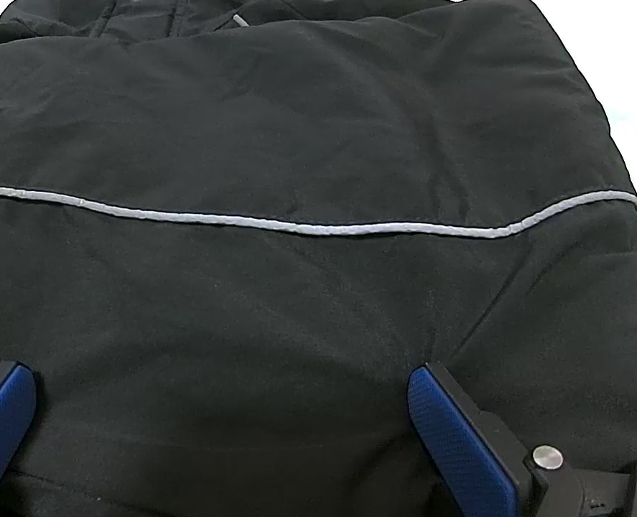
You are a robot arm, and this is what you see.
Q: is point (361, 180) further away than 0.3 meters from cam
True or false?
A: False
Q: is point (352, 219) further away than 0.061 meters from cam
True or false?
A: True
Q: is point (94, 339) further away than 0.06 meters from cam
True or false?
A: True
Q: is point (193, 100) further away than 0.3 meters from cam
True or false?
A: False
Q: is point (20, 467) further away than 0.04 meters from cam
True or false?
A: True
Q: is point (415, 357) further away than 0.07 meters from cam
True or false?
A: True
